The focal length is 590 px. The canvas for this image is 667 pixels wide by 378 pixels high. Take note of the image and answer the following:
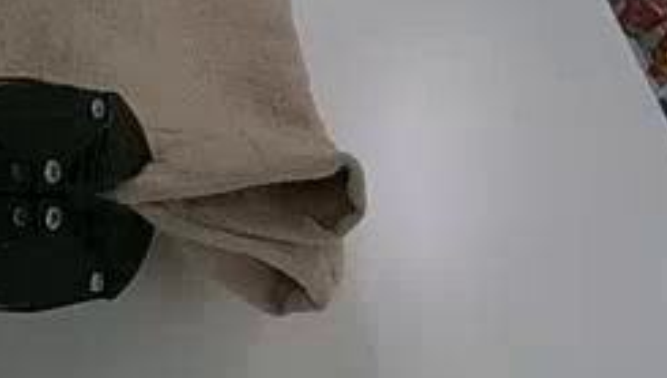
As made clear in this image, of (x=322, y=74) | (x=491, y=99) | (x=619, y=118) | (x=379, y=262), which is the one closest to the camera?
(x=379, y=262)

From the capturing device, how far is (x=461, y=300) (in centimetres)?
28.8

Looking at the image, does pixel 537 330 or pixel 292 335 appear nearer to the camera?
pixel 292 335

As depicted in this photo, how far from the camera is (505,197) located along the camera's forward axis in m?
0.341

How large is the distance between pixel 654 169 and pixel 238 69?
0.323 m

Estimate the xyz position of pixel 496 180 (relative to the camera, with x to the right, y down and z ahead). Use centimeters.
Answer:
(9.6, -0.5, 34.5)

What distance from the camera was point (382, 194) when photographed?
0.302 m

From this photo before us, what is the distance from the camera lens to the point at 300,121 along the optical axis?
28.0 cm

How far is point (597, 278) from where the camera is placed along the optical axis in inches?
13.35

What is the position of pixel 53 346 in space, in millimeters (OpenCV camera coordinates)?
(-95, 54, 203)

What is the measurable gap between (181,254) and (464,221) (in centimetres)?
15.4

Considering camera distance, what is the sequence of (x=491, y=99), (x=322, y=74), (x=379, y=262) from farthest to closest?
(x=491, y=99) → (x=322, y=74) → (x=379, y=262)

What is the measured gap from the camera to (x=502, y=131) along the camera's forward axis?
0.372 meters

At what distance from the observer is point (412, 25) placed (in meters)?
0.389

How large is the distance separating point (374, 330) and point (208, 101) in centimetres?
12.5

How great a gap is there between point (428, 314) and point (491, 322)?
0.037m

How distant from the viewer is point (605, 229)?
367 millimetres

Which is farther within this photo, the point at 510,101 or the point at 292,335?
the point at 510,101

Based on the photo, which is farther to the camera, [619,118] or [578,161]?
[619,118]

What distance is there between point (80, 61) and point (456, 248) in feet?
0.644

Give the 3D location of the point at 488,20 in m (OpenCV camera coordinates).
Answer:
(0.116, -0.125, 0.435)

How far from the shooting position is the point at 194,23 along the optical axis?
0.283 metres

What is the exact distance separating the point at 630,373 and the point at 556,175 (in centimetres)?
12.7
